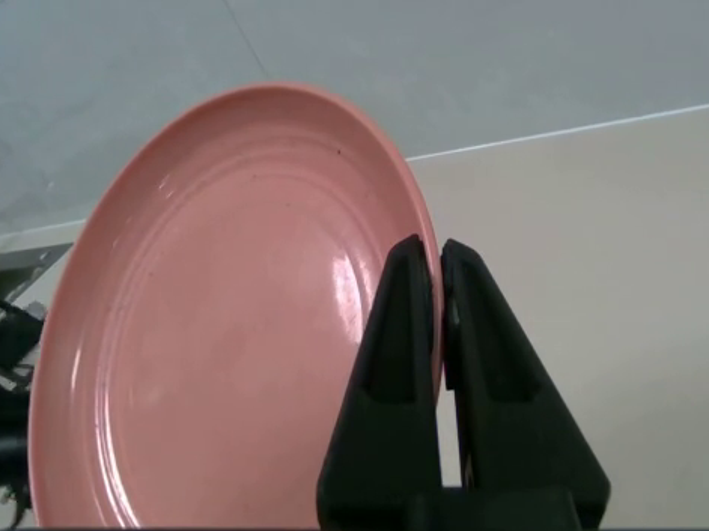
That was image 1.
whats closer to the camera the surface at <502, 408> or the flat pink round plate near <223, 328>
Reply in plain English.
When the surface at <502, 408> and the flat pink round plate near <223, 328> are compared by distance to the camera, the closer is the surface at <502, 408>.

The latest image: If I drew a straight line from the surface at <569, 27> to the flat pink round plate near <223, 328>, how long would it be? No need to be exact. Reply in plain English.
As the crow flies, the surface at <569, 27> to the flat pink round plate near <223, 328> is 53 cm.

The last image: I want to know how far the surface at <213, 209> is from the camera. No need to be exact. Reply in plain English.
The surface at <213, 209> has a depth from the camera of 18 cm.

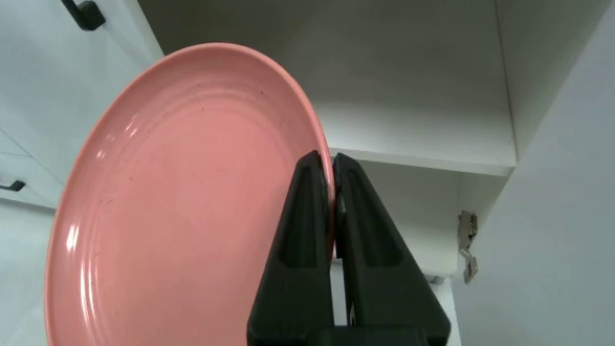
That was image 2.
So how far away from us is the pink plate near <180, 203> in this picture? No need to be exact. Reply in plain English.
Along the camera's viewing axis, the pink plate near <180, 203> is 16 cm out.

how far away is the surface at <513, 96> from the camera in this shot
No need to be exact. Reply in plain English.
In this image, the depth of the surface at <513, 96> is roughly 39 cm.

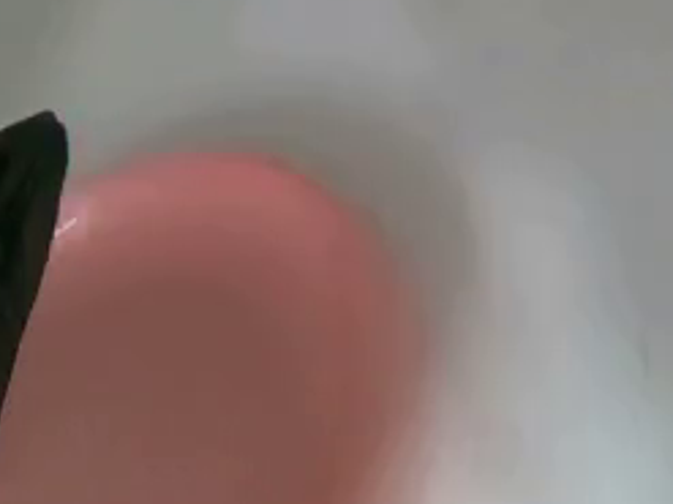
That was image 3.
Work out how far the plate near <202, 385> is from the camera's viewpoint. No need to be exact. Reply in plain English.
The camera is separated from the plate near <202, 385> by 20 cm.

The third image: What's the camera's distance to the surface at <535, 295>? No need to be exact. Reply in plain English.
The z-distance from the camera to the surface at <535, 295> is 18 cm.

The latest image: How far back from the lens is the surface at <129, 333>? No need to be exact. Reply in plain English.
The range from the camera to the surface at <129, 333> is 22 cm.

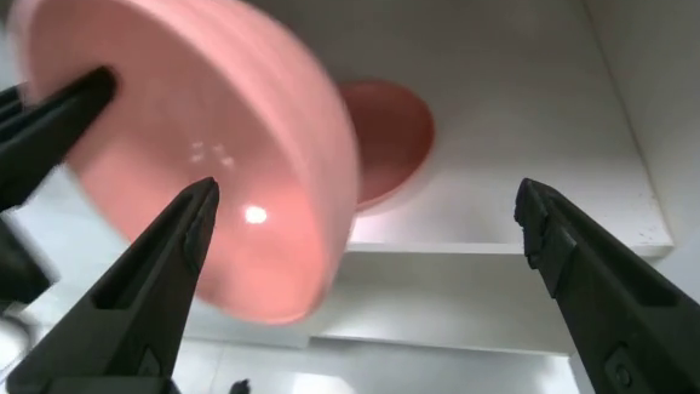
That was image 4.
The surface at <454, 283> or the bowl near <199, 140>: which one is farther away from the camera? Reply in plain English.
Of the surface at <454, 283> and the bowl near <199, 140>, the one farther from the camera is the surface at <454, 283>.

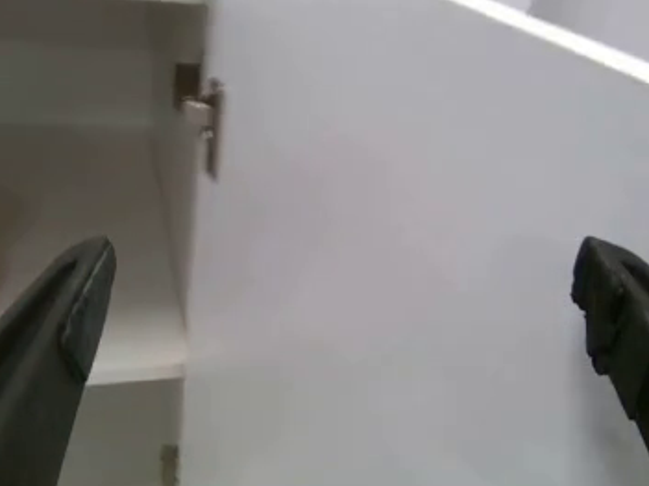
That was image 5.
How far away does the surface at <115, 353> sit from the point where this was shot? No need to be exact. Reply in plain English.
The depth of the surface at <115, 353> is 49 cm.

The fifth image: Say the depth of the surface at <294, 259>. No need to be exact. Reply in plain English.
The camera is separated from the surface at <294, 259> by 28 cm.

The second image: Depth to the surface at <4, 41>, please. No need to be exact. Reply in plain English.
The camera is separated from the surface at <4, 41> by 38 cm.

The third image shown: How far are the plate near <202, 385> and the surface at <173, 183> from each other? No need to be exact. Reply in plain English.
The distance separating the plate near <202, 385> and the surface at <173, 183> is roughly 5 cm.

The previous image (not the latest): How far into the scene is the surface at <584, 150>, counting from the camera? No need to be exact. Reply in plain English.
In camera coordinates, the surface at <584, 150> has a depth of 33 cm.

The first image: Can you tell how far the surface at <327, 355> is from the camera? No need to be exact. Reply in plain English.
Relative to the camera, the surface at <327, 355> sits at a depth of 14 cm.

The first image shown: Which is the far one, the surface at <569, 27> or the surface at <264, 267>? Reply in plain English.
Depth comparison of the surface at <569, 27> and the surface at <264, 267>: the farther is the surface at <569, 27>.

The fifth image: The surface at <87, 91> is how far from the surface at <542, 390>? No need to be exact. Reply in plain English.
Between the surface at <542, 390> and the surface at <87, 91>, the distance is 80 cm.

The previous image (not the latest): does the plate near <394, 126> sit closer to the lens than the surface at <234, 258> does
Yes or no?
no

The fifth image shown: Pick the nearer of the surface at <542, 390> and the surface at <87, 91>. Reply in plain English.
Measured from the camera, the closer of the surface at <542, 390> and the surface at <87, 91> is the surface at <542, 390>.

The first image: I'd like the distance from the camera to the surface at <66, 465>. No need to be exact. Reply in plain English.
Judging by eye, the surface at <66, 465> is 18 cm from the camera.

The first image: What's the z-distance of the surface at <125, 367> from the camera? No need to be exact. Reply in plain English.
The surface at <125, 367> lies at roughly 18 cm from the camera.

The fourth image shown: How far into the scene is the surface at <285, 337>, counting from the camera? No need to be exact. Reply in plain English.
The surface at <285, 337> is at a depth of 58 cm.

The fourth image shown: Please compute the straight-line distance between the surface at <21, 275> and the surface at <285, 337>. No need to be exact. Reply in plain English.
The distance from the surface at <21, 275> to the surface at <285, 337> is 47 cm.

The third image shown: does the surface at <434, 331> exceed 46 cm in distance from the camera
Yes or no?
no

